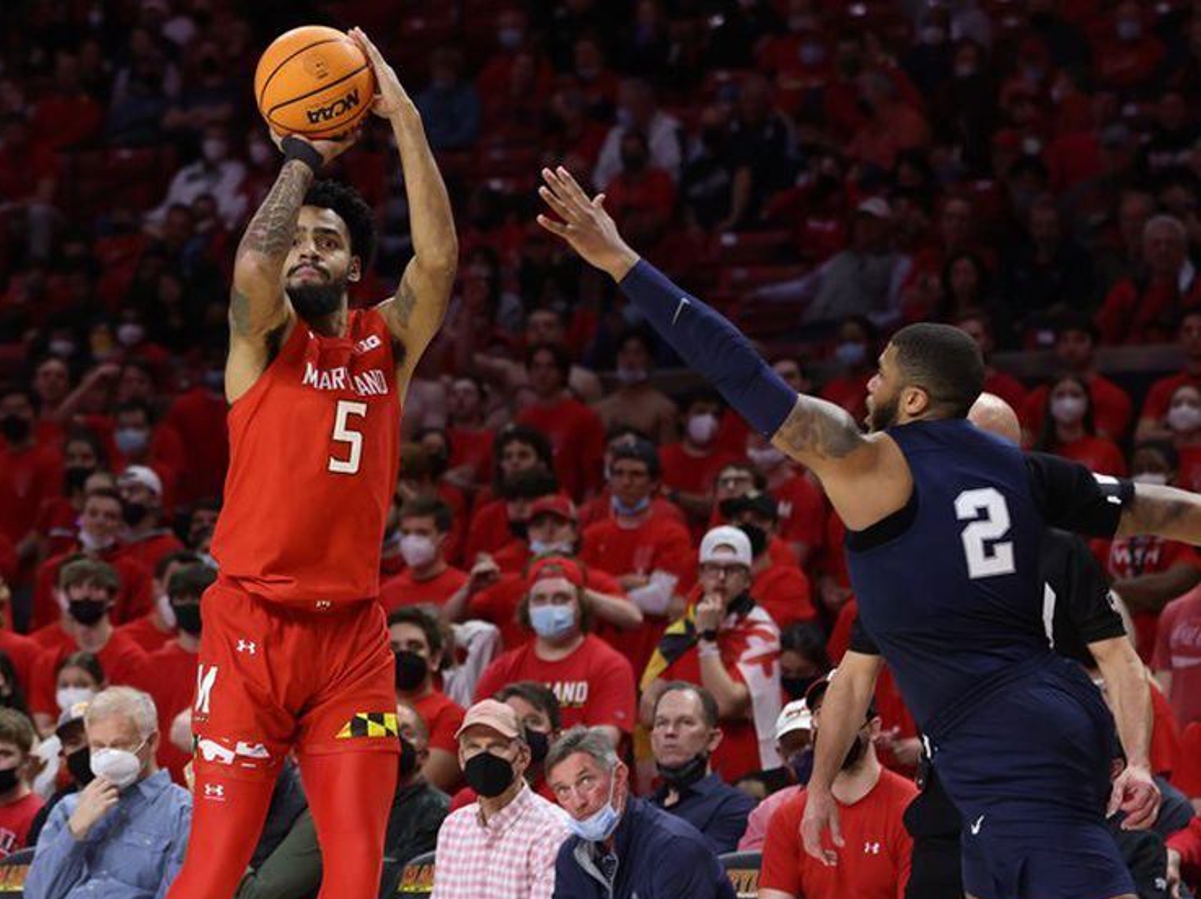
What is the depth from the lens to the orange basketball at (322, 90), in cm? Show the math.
Opposite edges: (253, 87), (376, 87)
Actual span across the view ≈ 31.8 cm
Span in pixels = 376 - 253 = 123 px
Focal length ≈ 5140 px
Distance = focal length * actual span / span in pixels = 5140 * 31.8 / 123 = 1328.9 cm
